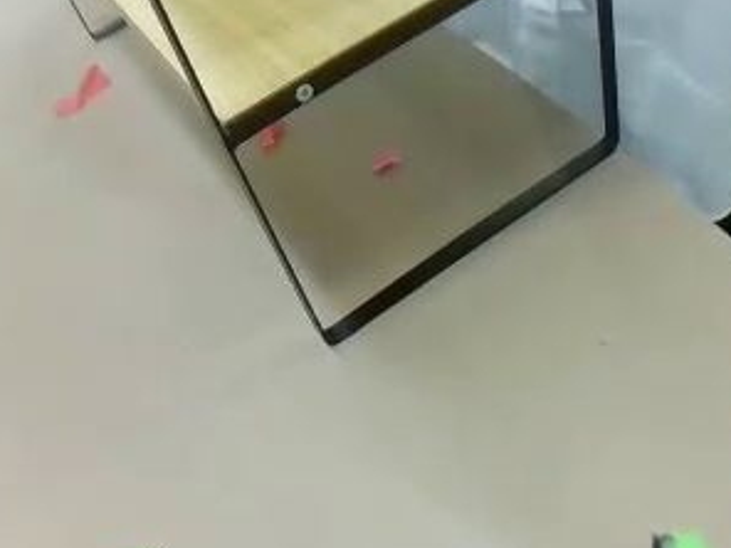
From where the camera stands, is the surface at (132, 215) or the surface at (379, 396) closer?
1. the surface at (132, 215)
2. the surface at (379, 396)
2.
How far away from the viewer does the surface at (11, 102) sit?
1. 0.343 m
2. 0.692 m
2.
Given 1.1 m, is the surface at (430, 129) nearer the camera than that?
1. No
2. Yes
2.
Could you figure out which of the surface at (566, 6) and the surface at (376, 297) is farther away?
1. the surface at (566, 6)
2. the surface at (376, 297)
1.
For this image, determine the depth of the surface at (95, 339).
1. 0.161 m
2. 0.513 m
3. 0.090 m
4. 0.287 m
2.
